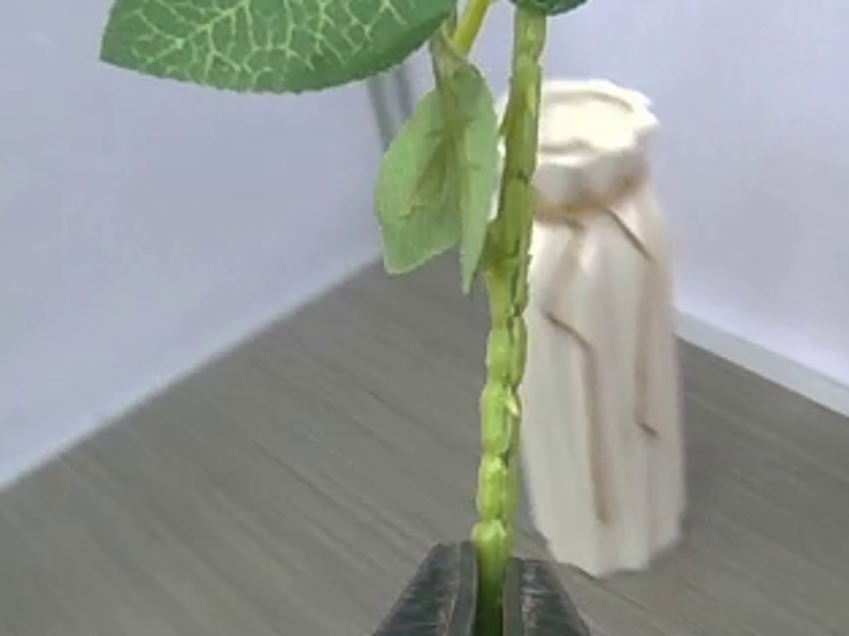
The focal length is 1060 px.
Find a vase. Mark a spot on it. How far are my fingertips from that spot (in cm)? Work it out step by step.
Where the fingertips would meet: pixel (487, 587), depth ≈ 14.9 cm
Vase: pixel (601, 399), depth ≈ 47.3 cm
Ahead = object depth − fingertip depth = 47.3 − 14.9 = 32.4 cm
Right of the fingertips ≈ 4.5 cm
Down from the fingertips ≈ -4.4 cm
Distance = √(ahead² + right² + down²) = √(32.4² + 4.5² + (-4.4)²) = 33.0 cm
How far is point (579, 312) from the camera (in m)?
0.442
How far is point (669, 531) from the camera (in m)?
0.554
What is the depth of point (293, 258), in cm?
84.5
